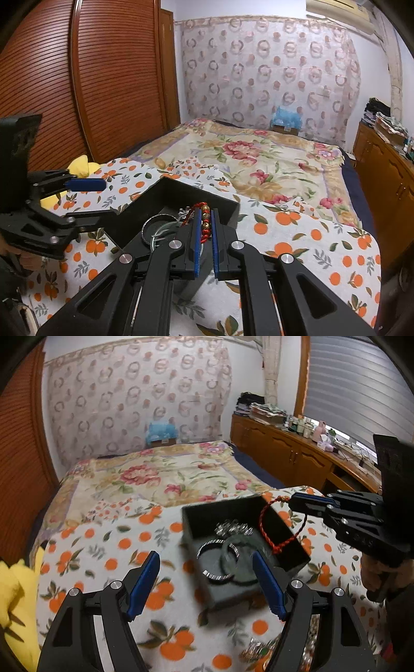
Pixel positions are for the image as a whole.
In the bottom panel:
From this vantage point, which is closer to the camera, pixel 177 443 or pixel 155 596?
pixel 155 596

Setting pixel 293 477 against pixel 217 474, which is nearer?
pixel 217 474

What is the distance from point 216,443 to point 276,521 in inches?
51.65

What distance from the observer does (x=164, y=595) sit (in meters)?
0.170

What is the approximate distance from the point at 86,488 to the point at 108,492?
0.585ft

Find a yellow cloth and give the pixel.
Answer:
(15, 593)

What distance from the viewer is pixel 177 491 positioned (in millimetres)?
797

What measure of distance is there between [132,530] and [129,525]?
0.013 m

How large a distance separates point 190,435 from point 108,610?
2.106 metres

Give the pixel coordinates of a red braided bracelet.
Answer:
(263, 521)

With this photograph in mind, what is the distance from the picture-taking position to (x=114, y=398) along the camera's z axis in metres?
1.211

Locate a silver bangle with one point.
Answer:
(207, 572)

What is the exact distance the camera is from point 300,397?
125.8 cm

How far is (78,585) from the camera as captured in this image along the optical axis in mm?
153

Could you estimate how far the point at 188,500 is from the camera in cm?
74.2

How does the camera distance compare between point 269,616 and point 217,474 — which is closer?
point 269,616

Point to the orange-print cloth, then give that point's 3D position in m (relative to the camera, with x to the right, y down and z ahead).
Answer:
(116, 542), at (-0.141, 0.049, 0.217)

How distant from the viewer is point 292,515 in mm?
296

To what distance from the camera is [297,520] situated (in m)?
0.286

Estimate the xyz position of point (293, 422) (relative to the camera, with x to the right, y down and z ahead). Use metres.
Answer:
(0.995, -1.031, 1.414)

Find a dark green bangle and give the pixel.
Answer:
(242, 581)

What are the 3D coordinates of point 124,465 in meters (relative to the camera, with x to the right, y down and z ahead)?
(-0.598, -0.336, 1.015)

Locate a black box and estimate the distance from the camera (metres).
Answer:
[219,503], 0.219 metres
